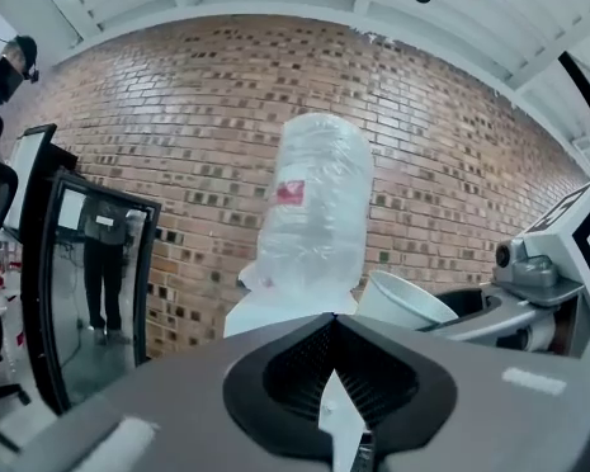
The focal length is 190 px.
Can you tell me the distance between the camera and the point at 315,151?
37.4 centimetres

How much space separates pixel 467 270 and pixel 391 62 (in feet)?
4.072

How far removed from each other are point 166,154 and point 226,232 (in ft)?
1.562

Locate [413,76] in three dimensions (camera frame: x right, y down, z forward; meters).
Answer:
(0.645, -0.934, 0.763)

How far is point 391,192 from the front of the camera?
0.727 m

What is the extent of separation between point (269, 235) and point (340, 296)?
0.675 ft

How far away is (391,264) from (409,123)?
70.0 centimetres

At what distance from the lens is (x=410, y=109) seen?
74.9cm

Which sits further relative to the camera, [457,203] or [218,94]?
[218,94]

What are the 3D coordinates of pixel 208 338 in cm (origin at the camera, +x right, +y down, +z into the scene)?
(-35.7, 40.9, 71.6)

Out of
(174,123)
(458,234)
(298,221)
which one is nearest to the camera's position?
(298,221)

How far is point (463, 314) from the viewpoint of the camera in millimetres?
116

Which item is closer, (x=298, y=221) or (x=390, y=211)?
(x=298, y=221)

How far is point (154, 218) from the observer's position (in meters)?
0.610

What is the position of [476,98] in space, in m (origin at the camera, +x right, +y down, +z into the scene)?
(1.183, -0.944, 0.744)

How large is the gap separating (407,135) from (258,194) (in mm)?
748

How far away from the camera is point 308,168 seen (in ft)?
1.230

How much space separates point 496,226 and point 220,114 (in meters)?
1.531

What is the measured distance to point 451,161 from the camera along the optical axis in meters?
0.725

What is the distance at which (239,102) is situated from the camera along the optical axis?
2.545ft

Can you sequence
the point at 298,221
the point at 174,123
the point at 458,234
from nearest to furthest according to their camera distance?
the point at 298,221, the point at 458,234, the point at 174,123

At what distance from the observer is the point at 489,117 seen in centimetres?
73.3

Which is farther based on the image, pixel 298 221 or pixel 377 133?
pixel 377 133
